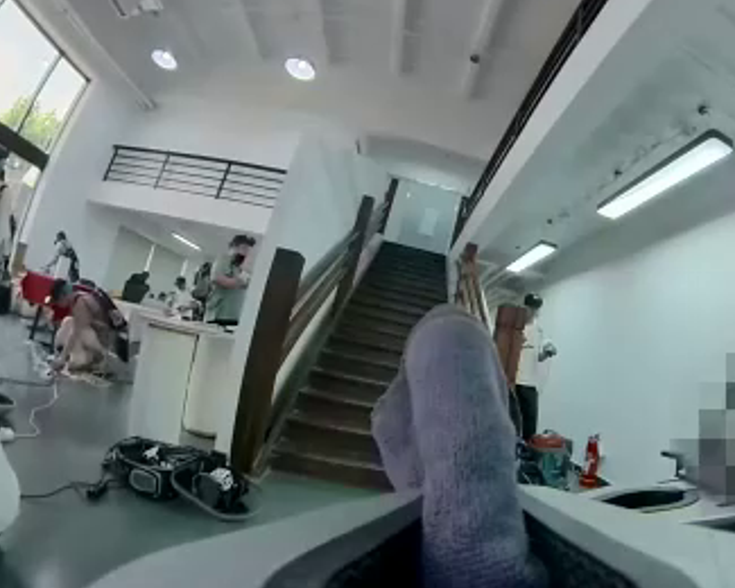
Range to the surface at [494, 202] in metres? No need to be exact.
3.1 metres.

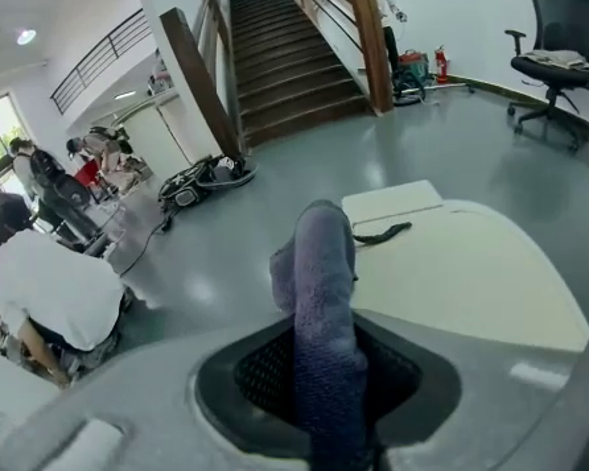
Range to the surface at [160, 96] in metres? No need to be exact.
1.3 metres.

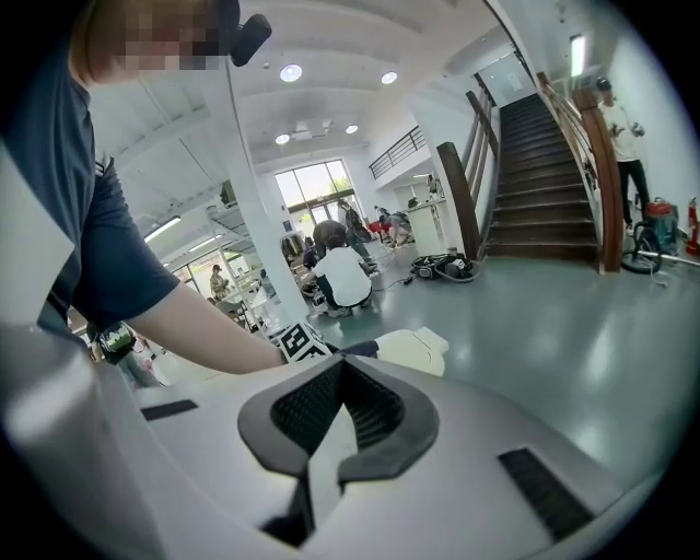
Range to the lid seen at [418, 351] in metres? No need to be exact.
0.4 metres.

